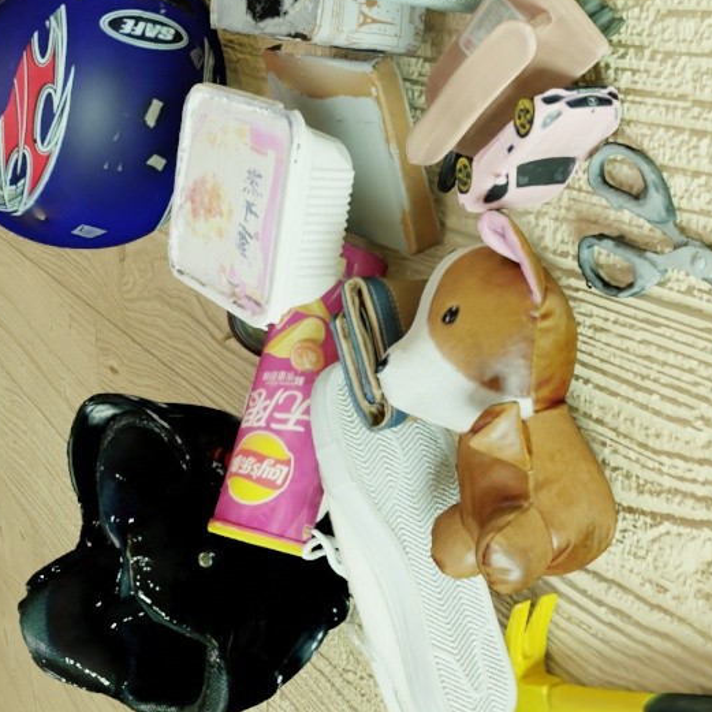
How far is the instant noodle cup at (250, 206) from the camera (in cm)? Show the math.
Opposite edges: (256, 95), (256, 327)
True size ≈ 15.2 cm
Size in pixels = 327 - 95 = 232 px
Focal length ≈ 1250 px
Distance from the camera = focal length × true size / size in pixels = 1250 × 15.2 / 232 = 81.9 cm
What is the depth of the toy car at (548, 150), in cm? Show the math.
Opposite edges: (470, 212), (606, 87)
True size ≈ 9.8 cm
Size in pixels = √((606 - 470)² + (212 - 87)²) = 185 px
Distance from the camera = focal length × true size / size in pixels = 1250 × 9.8 / 185 = 66.2 cm
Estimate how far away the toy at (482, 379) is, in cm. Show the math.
Opposite edges: (481, 214), (588, 566)
True size ≈ 20.3 cm
Size in pixels = √((588 - 481)² + (566 - 214)²) = 368 px
Distance from the camera = focal length × true size / size in pixels = 1250 × 20.3 / 368 = 69.0 cm
